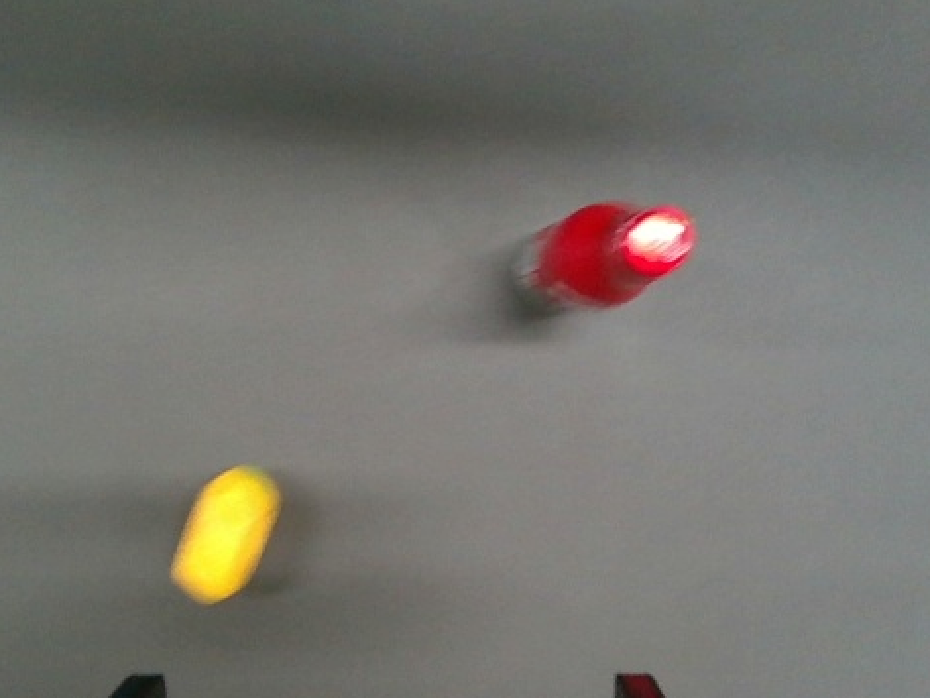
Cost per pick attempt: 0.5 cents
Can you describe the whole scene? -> A plain grey surface fills the blurry view, with a darker band running across the top. A glossy red bottle-like object stands right of centre, and a bright yellow oblong object sits at the lower left. Two small dark tips, probably the gripper's, poke in at the bottom edge.
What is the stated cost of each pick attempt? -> Each pick attempt costs 0.5 cents.
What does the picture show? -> It shows a blurry view from above of a shiny red bottle-like object and a yellow oblong object on a plain grey surface.
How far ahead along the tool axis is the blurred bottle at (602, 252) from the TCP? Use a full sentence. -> The remaining forward travel before the fingers are even with the blurred bottle at (602, 252) is 18.3 cm.
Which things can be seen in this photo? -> A red bottle-like object, a yellow oblong object and two dark tips at the bottom edge are in view on a grey surface.
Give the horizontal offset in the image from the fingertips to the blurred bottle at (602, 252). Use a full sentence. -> To be in line with the blurred bottle at (602, 252), the fingertips should slide 8.2 cm right.
